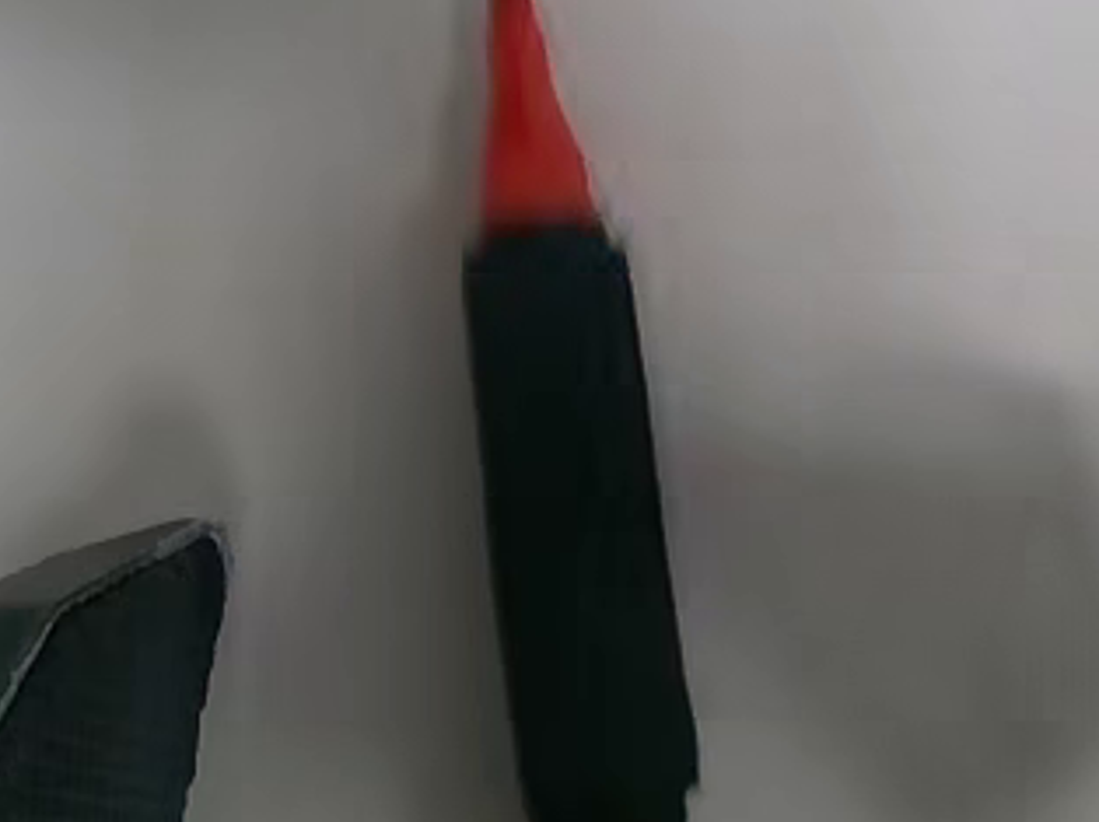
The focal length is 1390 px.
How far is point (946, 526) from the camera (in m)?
0.110
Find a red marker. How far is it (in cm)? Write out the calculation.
Pixel: (579, 480)
Endpoints: (498, 620), (668, 596)
Apparent span = √((668 - 498)² + (620 - 596)²) = 172 px
Real span ≈ 1.3 cm
Depth = focal length × real span / apparent span = 1390 × 1.3 / 172 = 10.5 cm
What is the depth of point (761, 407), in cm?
10.9
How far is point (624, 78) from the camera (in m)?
0.115
